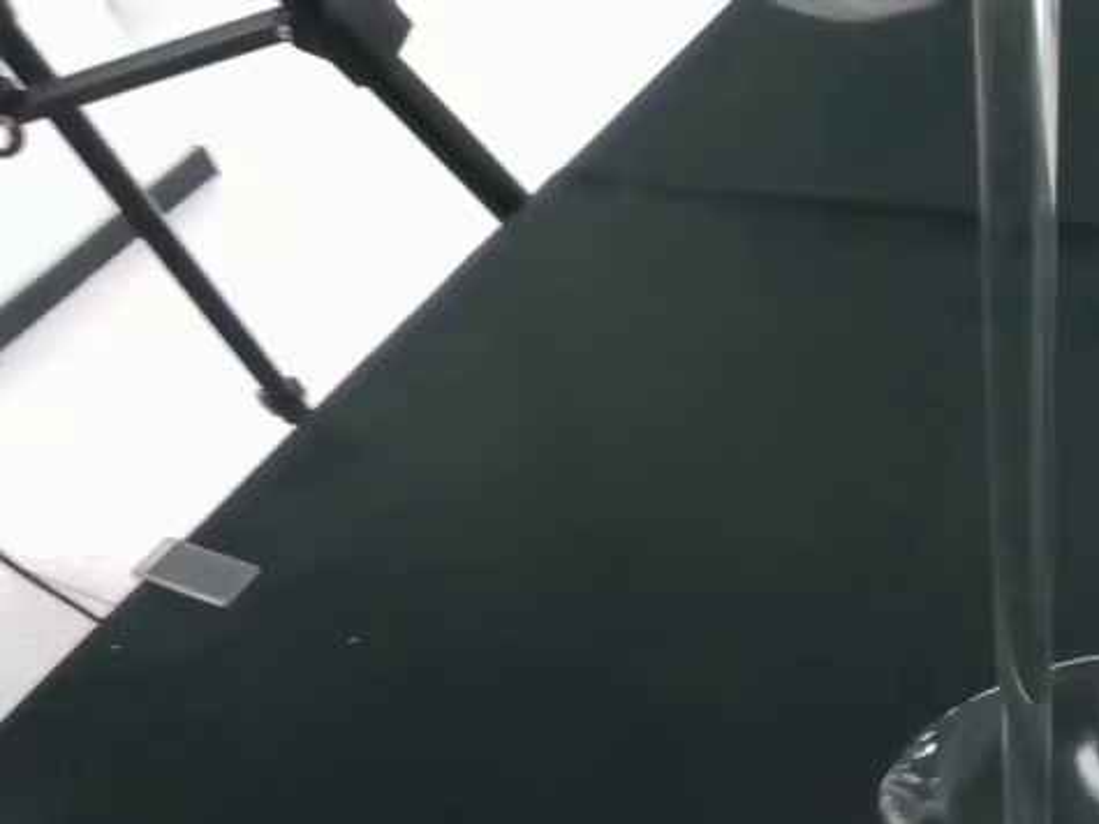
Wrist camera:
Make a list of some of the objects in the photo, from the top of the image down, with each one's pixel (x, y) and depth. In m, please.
- black tripod: [364, 38]; 0.575 m
- clear plastic rectangle: [211, 577]; 0.473 m

